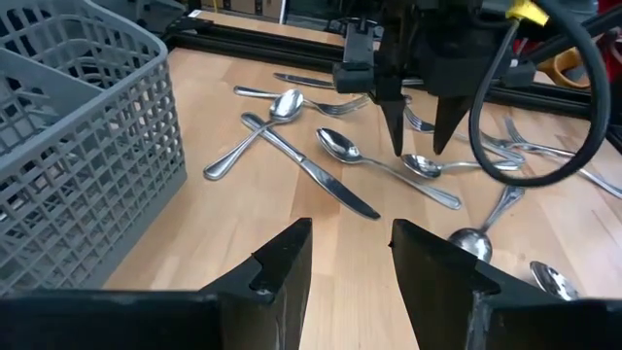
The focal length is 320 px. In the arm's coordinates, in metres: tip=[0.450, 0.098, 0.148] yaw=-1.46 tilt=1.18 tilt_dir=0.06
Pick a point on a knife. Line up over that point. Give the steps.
Knife: pixel (325, 179)
Going straight down, the gripper lands: below the picture
Gap right in the picture ≈ 0.018 m
Gap up in the picture ≈ 0.183 m
Picture right, in the arm's axes = (cos(yaw), sin(yaw)) = (cos(-1.46), sin(-1.46)) = (0.111, -0.994)
Picture up, in the arm's axes = (-sin(yaw), cos(yaw)) = (0.994, 0.111)
Move = gap right · picture right + gap up · picture up = 0.018 · (0.111, -0.994) + 0.183 · (0.994, 0.111) = (0.184, 0.002) m
Goal = tip + move = (0.450, 0.098) + (0.184, 0.002) = (0.634, 0.100) m
Distance to move = √(0.184² + 0.002²) = 0.184 m
Lined up before moving (within 0.02 m)? 0.184 ≥ 0.02, so no
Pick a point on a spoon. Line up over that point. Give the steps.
Spoon: pixel (286, 107)
Going straight down, the gripper lands: below the picture
Gap right in the picture ≈ -0.031 m
Gap up in the picture ≈ 0.292 m
Picture right, in the arm's axes = (cos(yaw), sin(yaw)) = (cos(-1.46), sin(-1.46)) = (0.111, -0.994)
Picture up, in the arm's axes = (-sin(yaw), cos(yaw)) = (0.994, 0.111)
Move = gap right · picture right + gap up · picture up = -0.031 · (0.111, -0.994) + 0.292 · (0.994, 0.111) = (0.287, 0.063) m
Goal = tip + move = (0.450, 0.098) + (0.287, 0.063) = (0.737, 0.161) m
Distance to move = √(0.287² + 0.063²) = 0.294 m
Lined up before moving (within 0.02 m)? 0.294 ≥ 0.02, so no
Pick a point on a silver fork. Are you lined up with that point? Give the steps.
Silver fork: pixel (424, 126)
Going straight down, the gripper lands: below the picture
Gap right in the picture ≈ 0.160 m
Gap up in the picture ≈ 0.302 m
Picture right, in the arm's axes = (cos(yaw), sin(yaw)) = (cos(-1.46), sin(-1.46)) = (0.111, -0.994)
Picture up, in the arm's axes = (-sin(yaw), cos(yaw)) = (0.994, 0.111)
Move = gap right · picture right + gap up · picture up = 0.160 · (0.111, -0.994) + 0.302 · (0.994, 0.111) = (0.318, -0.126) m
Goal = tip + move = (0.450, 0.098) + (0.318, -0.126) = (0.768, -0.028) m
Distance to move = √(0.318² + (-0.126)²) = 0.342 m
Lined up (within 0.02 m)? 0.342 ≥ 0.02, so no
